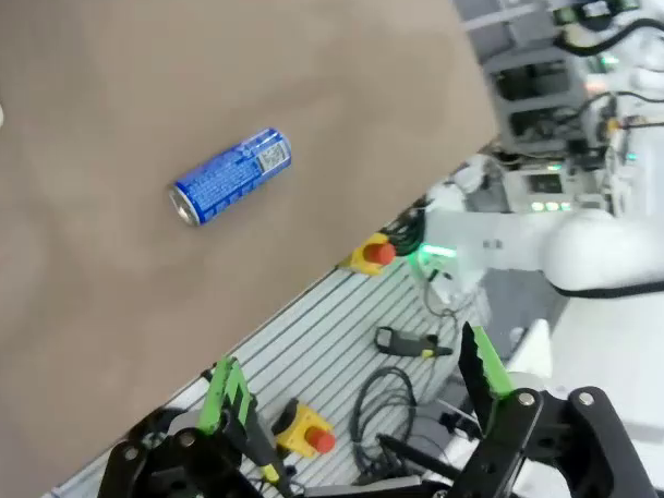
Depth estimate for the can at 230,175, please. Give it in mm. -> It's 383 mm away.
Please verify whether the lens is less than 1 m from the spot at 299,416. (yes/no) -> Yes
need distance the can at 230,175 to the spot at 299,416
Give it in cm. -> Just about 42.9 cm.
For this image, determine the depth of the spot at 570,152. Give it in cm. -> It's about 214.1 cm away.
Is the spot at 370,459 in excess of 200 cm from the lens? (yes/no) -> No
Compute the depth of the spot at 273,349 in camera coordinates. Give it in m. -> The camera is 0.637 m from the spot at 273,349.
